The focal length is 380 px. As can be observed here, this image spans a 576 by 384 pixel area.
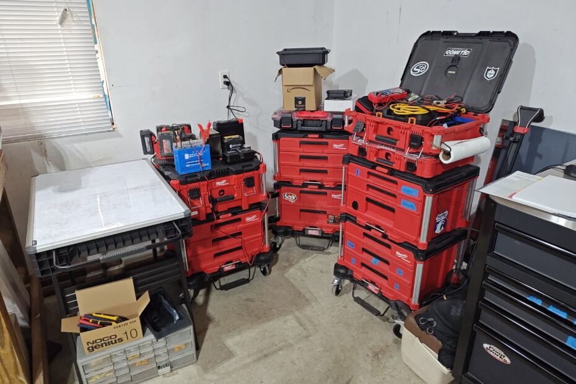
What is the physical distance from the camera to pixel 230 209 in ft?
7.62

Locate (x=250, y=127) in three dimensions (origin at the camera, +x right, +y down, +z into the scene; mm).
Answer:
(-295, -504, 2996)

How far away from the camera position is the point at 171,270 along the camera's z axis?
74.4 inches

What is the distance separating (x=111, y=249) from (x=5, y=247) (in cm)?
96

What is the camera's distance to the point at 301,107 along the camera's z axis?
2592mm

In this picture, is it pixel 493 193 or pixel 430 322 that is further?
pixel 430 322

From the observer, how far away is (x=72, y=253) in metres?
1.58

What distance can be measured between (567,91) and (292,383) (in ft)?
6.50

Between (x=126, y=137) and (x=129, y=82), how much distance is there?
1.16 ft

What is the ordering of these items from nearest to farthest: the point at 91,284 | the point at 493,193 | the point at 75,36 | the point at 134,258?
the point at 493,193 → the point at 91,284 → the point at 75,36 → the point at 134,258

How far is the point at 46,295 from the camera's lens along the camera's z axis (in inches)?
97.2

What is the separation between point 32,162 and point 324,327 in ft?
6.49

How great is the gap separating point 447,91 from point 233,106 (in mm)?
1496

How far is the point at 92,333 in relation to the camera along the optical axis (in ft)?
5.41

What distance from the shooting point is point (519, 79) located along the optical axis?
2088 millimetres

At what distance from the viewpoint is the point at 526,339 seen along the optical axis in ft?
4.46

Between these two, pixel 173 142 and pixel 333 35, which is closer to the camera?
pixel 173 142

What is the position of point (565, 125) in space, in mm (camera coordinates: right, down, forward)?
(1416, -339, 1942)

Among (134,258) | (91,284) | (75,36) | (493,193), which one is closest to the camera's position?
(493,193)

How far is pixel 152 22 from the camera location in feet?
7.91

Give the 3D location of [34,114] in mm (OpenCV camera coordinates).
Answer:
(-1480, -450, 2225)

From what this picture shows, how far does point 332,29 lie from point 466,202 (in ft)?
6.06

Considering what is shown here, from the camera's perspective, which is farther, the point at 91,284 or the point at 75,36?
the point at 75,36
